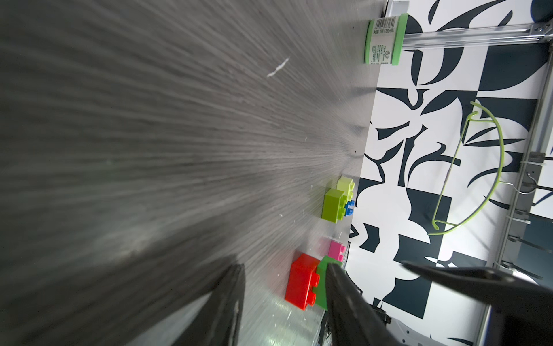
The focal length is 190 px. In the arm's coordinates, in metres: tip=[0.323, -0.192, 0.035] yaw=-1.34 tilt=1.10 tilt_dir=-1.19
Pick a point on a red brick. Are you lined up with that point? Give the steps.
Red brick: pixel (300, 279)
Spot straight below the gripper: (247, 260)
Error right in the image ≈ 0.055 m
Error up in the image ≈ -0.063 m
Image right, in the arm's axes = (cos(yaw), sin(yaw)) = (cos(-1.34), sin(-1.34)) = (0.229, -0.973)
Image up, in the arm's axes = (-sin(yaw), cos(yaw)) = (0.973, 0.229)
Move = error right * image right + error up * image up = 0.055 * (0.229, -0.973) + (-0.063) * (0.973, 0.229) = (-0.049, -0.068) m
New position = tip + move = (0.323, -0.192) + (-0.049, -0.068) = (0.274, -0.260) m
Distance to move = sqrt((-0.049)^2 + (-0.068)^2) = 0.084 m
Lined up (within 0.02 m)? 0.084 >= 0.02, so no
